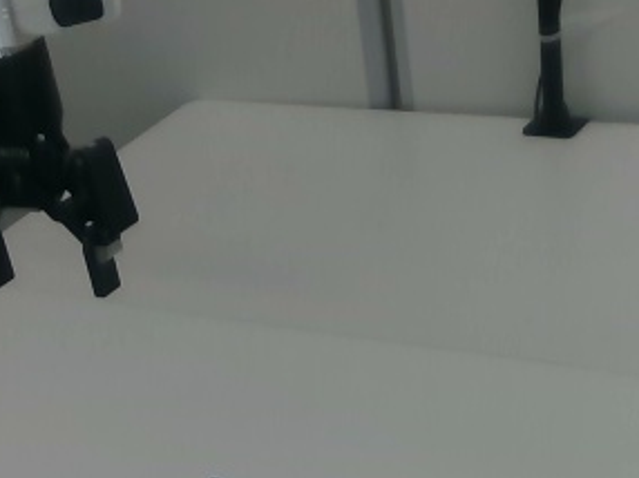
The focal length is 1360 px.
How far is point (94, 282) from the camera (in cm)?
89.6
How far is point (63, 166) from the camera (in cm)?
87.5
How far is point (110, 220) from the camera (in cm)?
86.1
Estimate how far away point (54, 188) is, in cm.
87.4
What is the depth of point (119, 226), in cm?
86.9
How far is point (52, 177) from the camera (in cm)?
86.6
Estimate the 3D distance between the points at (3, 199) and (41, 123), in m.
0.070
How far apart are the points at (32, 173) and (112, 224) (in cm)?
6.3
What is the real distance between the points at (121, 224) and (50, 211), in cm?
4.7
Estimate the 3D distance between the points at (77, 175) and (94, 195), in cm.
1.7
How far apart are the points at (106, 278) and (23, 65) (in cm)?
14.5
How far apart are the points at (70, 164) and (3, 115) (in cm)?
5.1
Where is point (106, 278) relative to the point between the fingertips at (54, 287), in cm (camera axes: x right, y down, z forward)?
4.2, -0.3, -3.5
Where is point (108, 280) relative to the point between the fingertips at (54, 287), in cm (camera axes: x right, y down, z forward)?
4.3, -0.1, -3.5
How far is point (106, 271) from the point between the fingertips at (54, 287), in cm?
5.7
